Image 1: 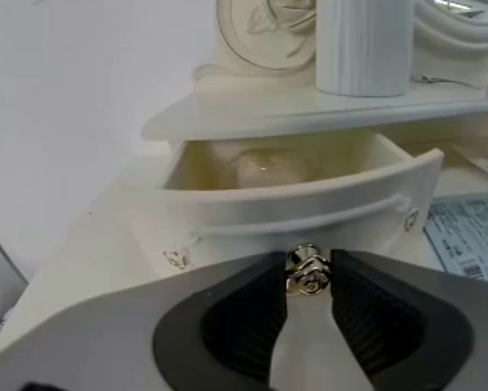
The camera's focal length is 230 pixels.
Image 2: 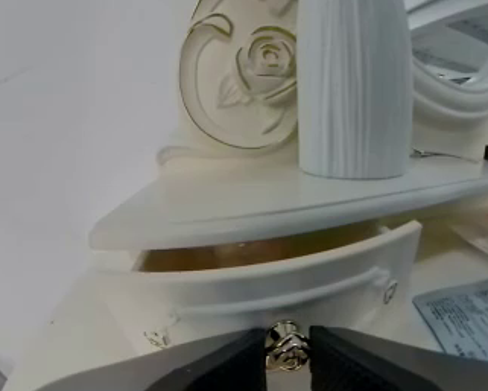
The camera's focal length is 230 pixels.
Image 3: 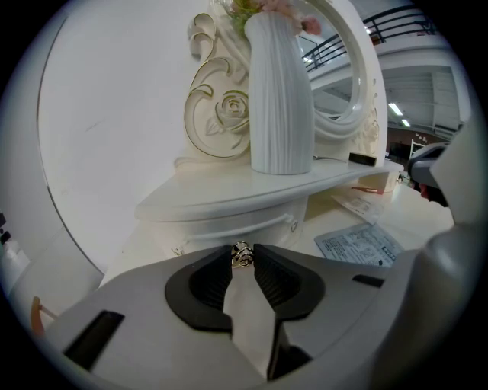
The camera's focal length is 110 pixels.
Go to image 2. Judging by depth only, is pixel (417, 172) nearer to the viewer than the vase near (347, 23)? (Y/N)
N
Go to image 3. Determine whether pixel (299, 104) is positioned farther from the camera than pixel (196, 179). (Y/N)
N
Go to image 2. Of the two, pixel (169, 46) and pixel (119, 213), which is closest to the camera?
pixel (119, 213)
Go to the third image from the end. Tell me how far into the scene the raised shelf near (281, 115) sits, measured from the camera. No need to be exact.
14 cm
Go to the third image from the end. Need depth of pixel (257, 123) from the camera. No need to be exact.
14 cm
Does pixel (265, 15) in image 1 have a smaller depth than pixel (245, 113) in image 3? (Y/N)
N
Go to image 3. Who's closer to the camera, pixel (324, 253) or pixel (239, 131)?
pixel (324, 253)
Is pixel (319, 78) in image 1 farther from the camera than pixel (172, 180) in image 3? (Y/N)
Y
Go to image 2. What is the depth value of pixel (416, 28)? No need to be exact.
21 cm
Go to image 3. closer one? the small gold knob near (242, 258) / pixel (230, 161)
the small gold knob near (242, 258)
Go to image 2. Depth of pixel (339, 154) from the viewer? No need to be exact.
14 cm
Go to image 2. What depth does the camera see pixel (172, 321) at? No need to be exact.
10 cm
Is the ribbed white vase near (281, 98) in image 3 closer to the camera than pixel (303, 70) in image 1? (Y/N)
Y
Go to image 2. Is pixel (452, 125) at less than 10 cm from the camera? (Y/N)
N
